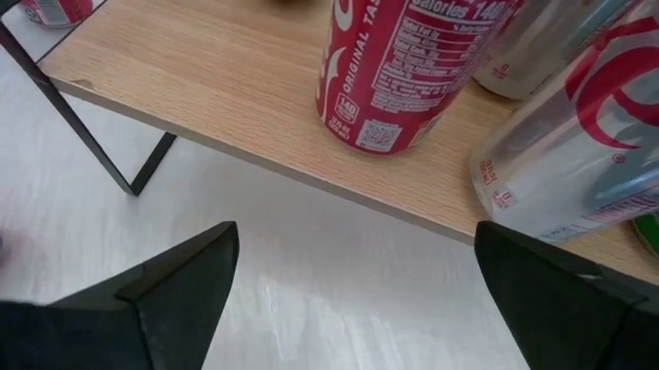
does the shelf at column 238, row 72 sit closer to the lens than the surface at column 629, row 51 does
no

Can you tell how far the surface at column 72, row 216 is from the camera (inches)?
I'd estimate 10.9 in.

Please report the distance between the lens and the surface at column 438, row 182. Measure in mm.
About 178 mm.

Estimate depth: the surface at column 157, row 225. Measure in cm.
Close to 28.5 cm.

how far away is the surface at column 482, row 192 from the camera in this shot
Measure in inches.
The surface at column 482, row 192 sits about 6.5 in away.

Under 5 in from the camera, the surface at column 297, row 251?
no

